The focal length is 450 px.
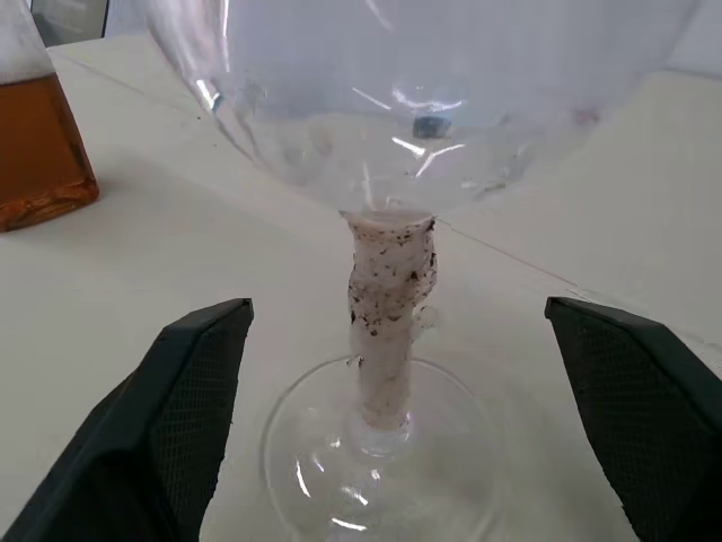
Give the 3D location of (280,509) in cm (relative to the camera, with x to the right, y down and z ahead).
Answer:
(-1.8, 6.1, 11.0)

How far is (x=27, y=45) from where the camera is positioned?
0.21m

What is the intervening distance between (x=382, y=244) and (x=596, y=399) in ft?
0.16

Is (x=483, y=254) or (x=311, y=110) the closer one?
(x=311, y=110)

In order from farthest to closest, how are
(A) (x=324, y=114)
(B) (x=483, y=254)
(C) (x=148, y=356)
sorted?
(B) (x=483, y=254)
(A) (x=324, y=114)
(C) (x=148, y=356)

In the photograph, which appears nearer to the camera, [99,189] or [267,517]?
[267,517]

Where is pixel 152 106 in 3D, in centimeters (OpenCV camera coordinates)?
(-16.4, -13.3, 36.0)

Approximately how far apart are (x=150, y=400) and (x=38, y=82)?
22.2 centimetres

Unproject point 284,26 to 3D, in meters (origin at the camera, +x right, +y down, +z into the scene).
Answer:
(-0.014, -0.050, 0.090)

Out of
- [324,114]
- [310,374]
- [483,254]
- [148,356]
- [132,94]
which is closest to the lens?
[148,356]

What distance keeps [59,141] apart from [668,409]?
26.4 cm

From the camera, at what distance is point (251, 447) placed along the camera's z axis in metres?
0.12

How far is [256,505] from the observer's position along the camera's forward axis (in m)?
0.11

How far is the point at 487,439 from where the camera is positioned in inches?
4.86

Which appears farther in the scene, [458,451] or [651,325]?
[458,451]

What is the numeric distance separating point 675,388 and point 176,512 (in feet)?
0.24

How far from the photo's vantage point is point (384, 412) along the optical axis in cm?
11.9

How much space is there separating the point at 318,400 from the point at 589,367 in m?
0.08

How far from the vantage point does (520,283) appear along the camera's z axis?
181 millimetres

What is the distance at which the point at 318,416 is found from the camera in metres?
0.13

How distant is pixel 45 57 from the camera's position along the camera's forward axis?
217 millimetres

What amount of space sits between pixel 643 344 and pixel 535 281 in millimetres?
117

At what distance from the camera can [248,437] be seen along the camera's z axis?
12.6cm
